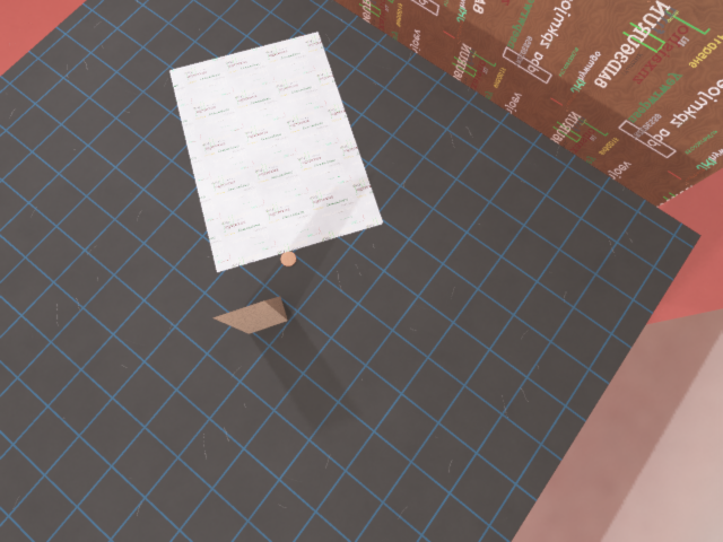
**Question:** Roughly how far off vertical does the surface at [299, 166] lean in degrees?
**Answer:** 90

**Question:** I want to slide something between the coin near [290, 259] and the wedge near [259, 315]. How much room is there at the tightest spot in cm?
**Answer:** 3.7

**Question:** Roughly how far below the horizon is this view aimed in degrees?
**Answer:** 76

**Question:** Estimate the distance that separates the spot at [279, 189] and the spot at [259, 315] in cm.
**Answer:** 18.8

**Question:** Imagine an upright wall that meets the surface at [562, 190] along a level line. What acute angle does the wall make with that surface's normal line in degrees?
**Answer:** 0

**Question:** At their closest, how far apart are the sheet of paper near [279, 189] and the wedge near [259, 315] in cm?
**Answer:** 5.1

